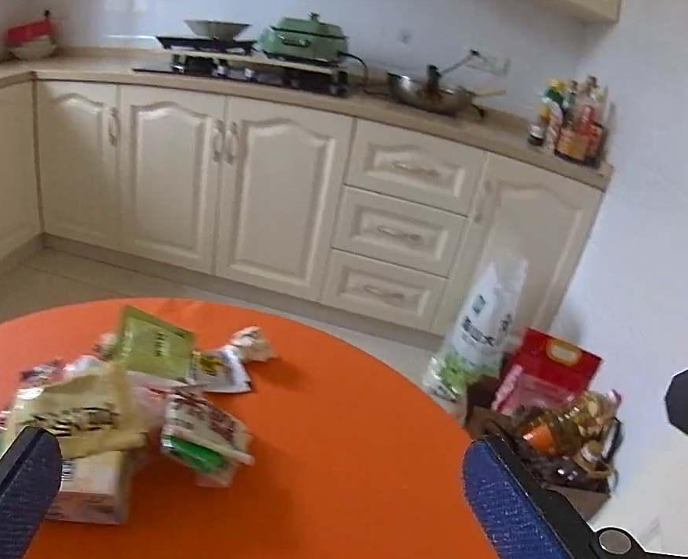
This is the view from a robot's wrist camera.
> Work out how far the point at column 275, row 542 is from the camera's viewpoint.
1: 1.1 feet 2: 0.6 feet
1: 1.1 feet
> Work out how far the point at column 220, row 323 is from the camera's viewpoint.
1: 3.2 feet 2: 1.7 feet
2: 1.7 feet
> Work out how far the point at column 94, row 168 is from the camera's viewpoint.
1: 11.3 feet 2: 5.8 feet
2: 5.8 feet
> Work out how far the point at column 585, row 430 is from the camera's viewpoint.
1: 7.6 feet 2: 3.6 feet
2: 3.6 feet
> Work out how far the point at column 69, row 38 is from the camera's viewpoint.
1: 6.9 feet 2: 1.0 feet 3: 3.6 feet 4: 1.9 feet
1: 6.9 feet
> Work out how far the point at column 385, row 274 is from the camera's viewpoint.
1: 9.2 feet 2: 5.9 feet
2: 5.9 feet
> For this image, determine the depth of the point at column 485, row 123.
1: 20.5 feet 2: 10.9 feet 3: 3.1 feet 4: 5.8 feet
4: 5.8 feet
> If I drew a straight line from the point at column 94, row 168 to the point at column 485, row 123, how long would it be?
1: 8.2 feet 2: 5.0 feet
2: 5.0 feet
